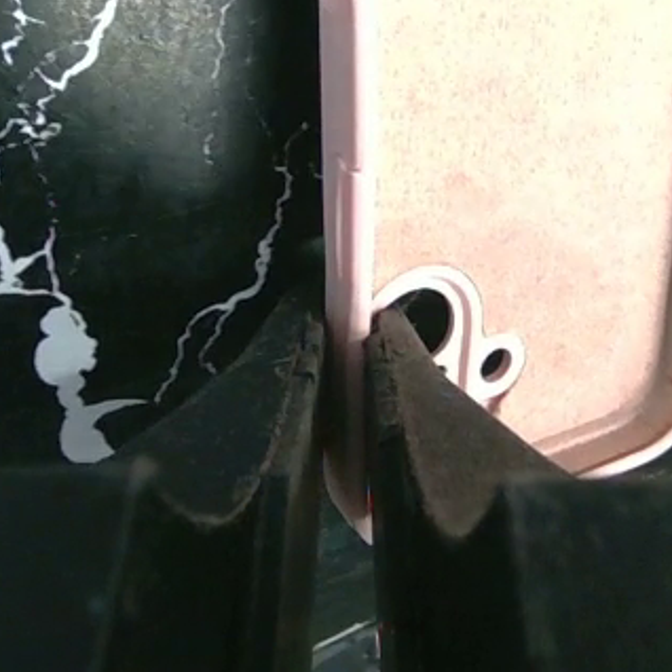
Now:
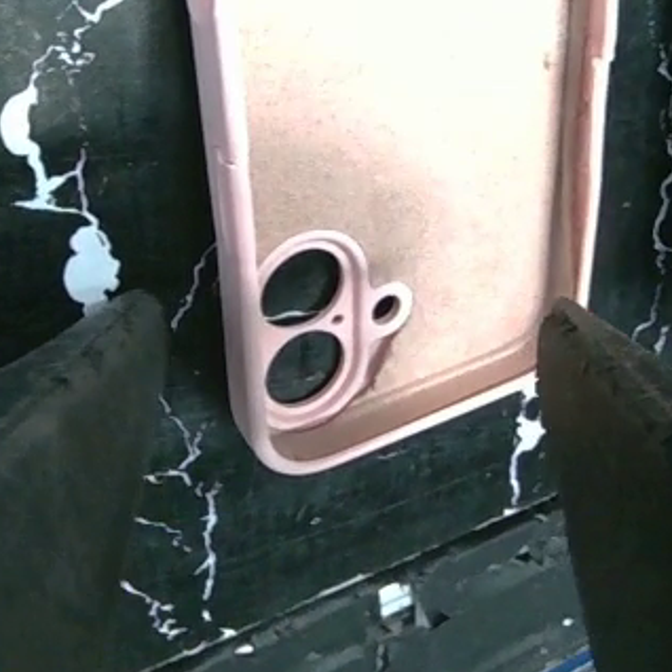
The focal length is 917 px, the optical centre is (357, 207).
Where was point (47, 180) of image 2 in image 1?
[12, 262]
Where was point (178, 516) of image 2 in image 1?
hidden
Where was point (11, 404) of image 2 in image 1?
on the gripper
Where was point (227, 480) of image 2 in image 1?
hidden
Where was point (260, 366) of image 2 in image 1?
hidden
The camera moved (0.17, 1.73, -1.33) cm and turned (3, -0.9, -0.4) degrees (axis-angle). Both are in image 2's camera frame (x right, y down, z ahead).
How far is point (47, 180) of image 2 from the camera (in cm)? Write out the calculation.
Same point in image 1: (12, 262)
Lens distortion: small
Corrected for the turn = (12, 262) rotated by (-3, 0.9, 0.4) degrees = (26, 308)
Disparity in y = 308 - 180 = 128 px
Pixels from centre = 308 - 207 = 101 px
Depth = (focal length × move down - pixels from centre × move ahead) / disparity = (917 × 1.73 - 101 × (-1.33)) / 128 = (1586.41 - (-134.33)) / 128 = 1720.74 / 128 = 13.4 cm
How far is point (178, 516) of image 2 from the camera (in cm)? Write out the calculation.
Same point in image 1: hidden, so can't triangulate
Depth ≈ 16.9 cm
